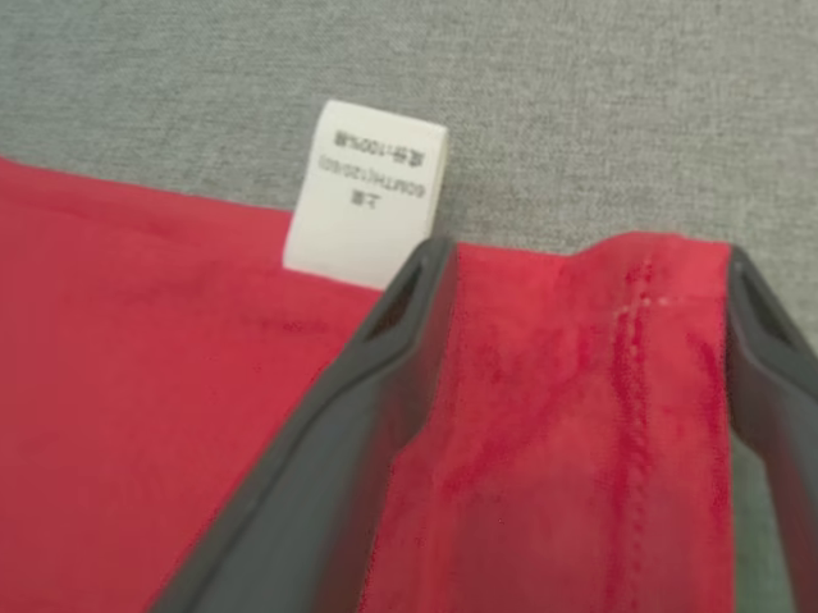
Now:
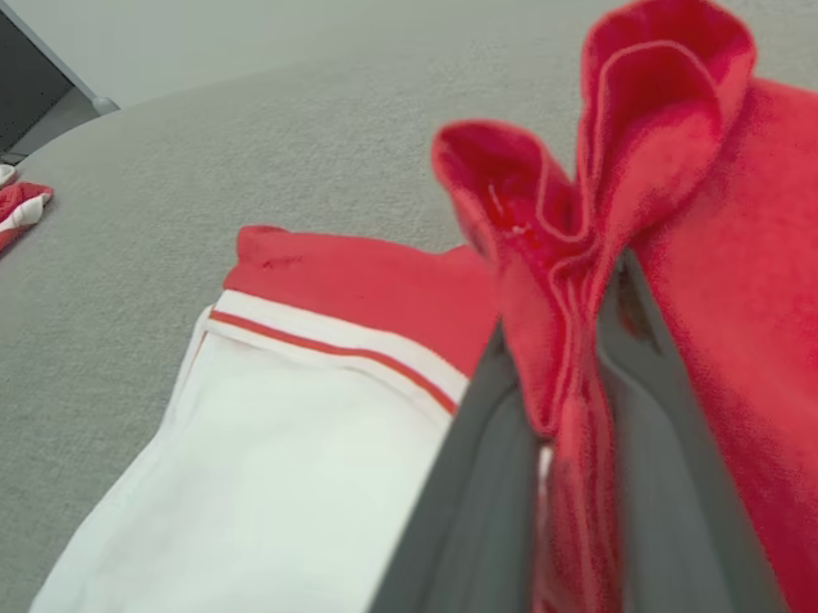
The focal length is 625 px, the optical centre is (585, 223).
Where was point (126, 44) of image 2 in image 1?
out of view
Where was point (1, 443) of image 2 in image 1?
out of view
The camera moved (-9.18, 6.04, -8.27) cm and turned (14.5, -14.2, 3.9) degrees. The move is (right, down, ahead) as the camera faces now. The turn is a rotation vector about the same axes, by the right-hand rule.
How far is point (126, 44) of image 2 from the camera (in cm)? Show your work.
Match in image 1: out of view, so can't triangulate
Depth ≈ 90.5 cm
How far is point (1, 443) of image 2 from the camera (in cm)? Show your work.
Match in image 1: out of view, so can't triangulate
Depth ≈ 25.1 cm
